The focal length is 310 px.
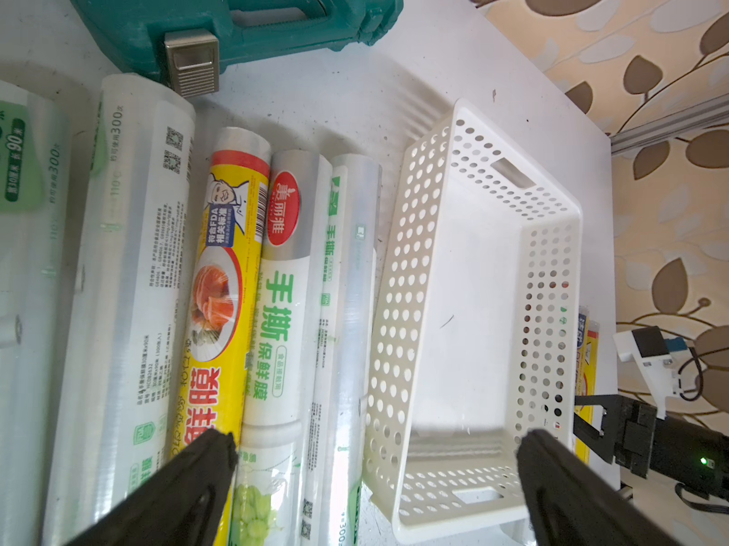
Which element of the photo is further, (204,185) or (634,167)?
(634,167)

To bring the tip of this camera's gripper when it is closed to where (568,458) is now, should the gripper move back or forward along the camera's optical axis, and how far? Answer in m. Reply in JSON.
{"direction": "back", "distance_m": 0.019}

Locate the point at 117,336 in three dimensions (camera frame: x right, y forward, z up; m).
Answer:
(-0.128, 0.165, -0.031)

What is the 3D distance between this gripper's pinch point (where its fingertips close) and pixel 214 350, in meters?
0.14

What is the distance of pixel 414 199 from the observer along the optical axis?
298 mm

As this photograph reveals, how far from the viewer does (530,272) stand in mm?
415

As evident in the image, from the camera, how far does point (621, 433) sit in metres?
0.31

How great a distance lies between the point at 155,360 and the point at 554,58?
2.302ft

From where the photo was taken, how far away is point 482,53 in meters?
0.44

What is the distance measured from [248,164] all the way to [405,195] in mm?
159

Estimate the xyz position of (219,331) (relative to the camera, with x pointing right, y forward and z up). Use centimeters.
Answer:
(-9.0, 19.6, -3.5)

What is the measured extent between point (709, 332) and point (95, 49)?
3.119 ft

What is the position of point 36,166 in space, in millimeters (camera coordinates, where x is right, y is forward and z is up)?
(-162, 158, 50)

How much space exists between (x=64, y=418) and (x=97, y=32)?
0.20m

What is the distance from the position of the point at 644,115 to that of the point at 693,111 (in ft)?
0.26

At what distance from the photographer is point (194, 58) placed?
19.6 centimetres

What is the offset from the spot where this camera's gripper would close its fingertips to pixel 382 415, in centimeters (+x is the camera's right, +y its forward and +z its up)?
(1.2, 16.0, -6.2)

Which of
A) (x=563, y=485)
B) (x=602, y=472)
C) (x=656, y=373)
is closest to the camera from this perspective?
(x=563, y=485)

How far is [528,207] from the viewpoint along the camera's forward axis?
0.40m

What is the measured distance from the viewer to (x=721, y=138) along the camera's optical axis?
592mm

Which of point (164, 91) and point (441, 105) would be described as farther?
point (441, 105)

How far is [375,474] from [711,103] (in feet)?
2.94

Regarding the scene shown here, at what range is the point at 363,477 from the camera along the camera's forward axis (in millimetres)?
251

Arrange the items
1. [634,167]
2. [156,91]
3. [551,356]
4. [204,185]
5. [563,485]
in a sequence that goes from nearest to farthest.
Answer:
1. [563,485]
2. [156,91]
3. [204,185]
4. [551,356]
5. [634,167]

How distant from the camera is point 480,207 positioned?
39.6 centimetres

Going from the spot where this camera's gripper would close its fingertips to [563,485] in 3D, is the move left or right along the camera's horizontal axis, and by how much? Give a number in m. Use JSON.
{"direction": "right", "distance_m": 0.046}

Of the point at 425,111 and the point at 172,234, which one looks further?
the point at 425,111
